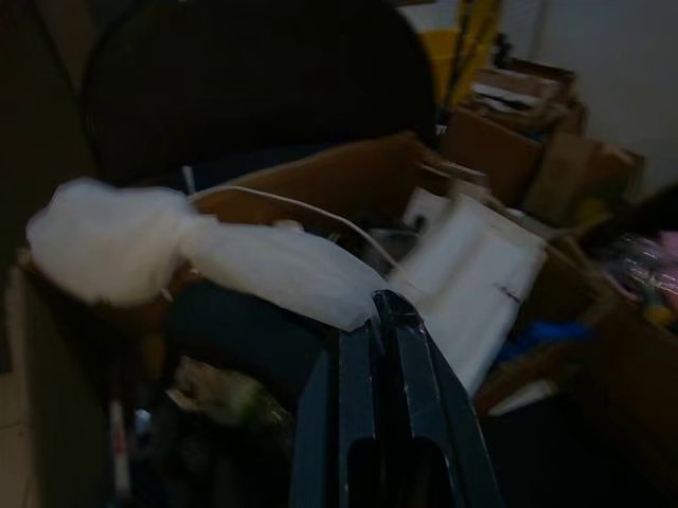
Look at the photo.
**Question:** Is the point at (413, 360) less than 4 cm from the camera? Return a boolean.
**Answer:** false

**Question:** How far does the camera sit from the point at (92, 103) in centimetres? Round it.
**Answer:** 46 cm

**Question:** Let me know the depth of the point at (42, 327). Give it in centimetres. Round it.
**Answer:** 39 cm

